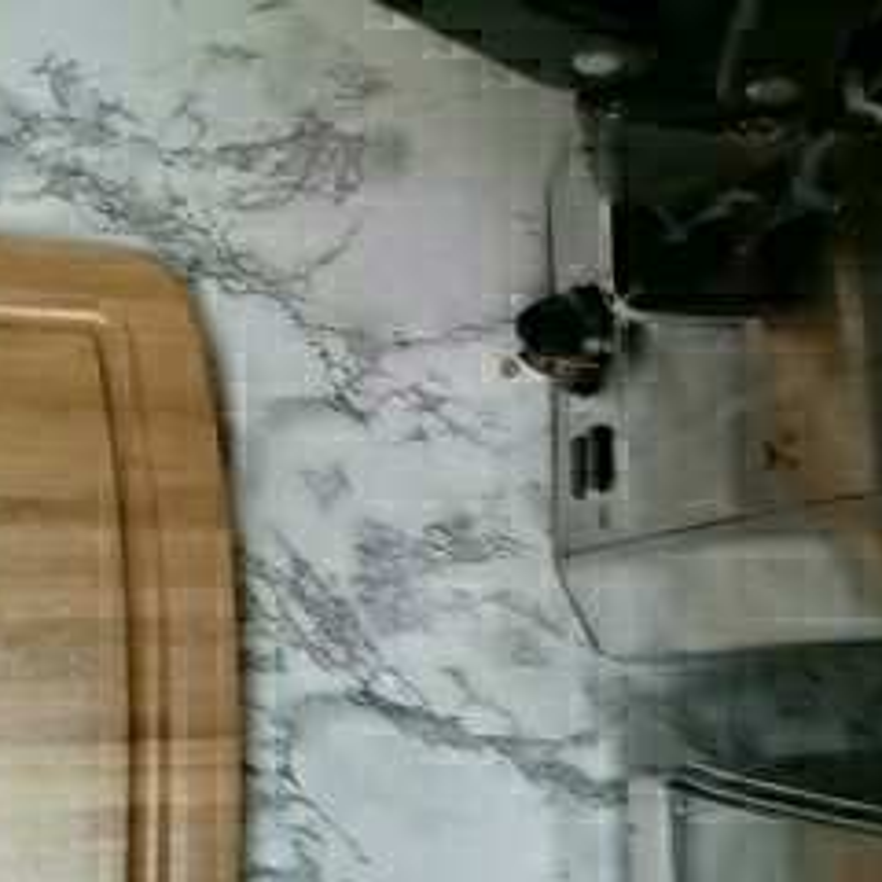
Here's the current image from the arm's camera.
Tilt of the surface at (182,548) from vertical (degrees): 88
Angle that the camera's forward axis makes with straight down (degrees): 15
